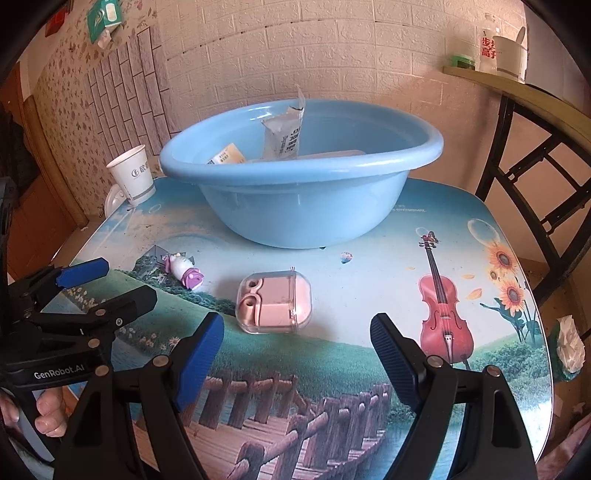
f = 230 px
Is pixel (302,345) nearer to the point the photo was taken from than pixel (315,400)? Reply YES or NO. NO
How far into the scene is the blue basin seen at (296,207), counting from the camera? About 13.6 cm
Does the camera see pixel (273,79) from a shorter distance than the pink earbud case seen at (273,302)? Reply YES or NO. NO
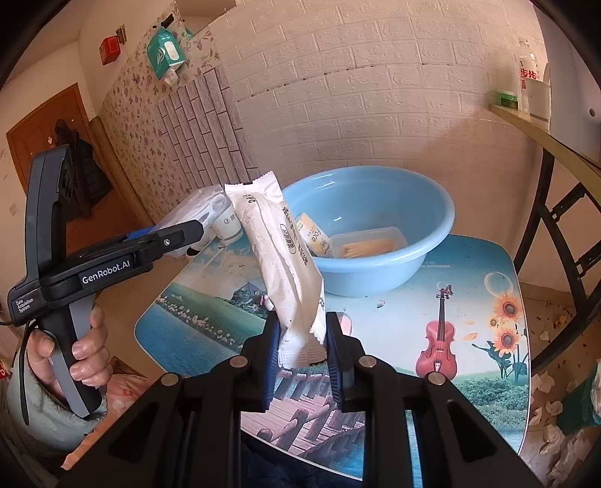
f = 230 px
Is the long white sachet seen at (278,258) nearer to the point the photo was taken from than the small yellow-white packet seen at (314,234)? Reply YES or NO. YES
How far into the scene is the picture-printed table seen at (481,300), counting from the camera? About 22.2 cm
Does the camera see pixel (254,276) from a shorter distance than pixel (345,97)? Reply YES or NO. YES
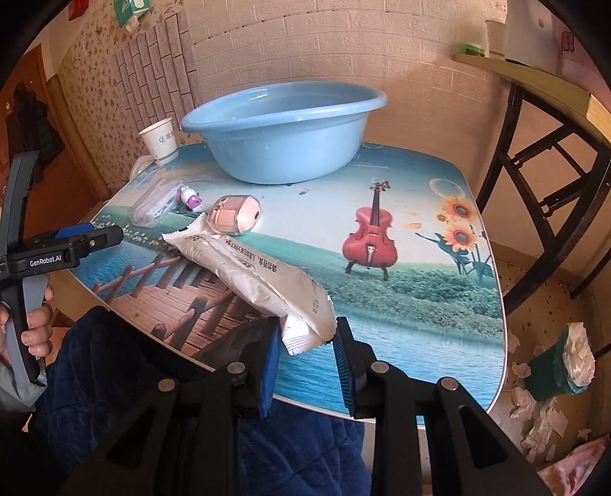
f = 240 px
Is the small purple-white toy seen at (188,197) nearer to the point the photo was taken from than the blue basin seen at (282,130)? Reply YES or NO. NO
How far into the scene is the pink case seen at (234,214), counting from the camera? About 19.4 cm
Does the camera see pixel (388,263) from a shorter distance than the long white packet seen at (248,275)? Reply YES or NO. NO
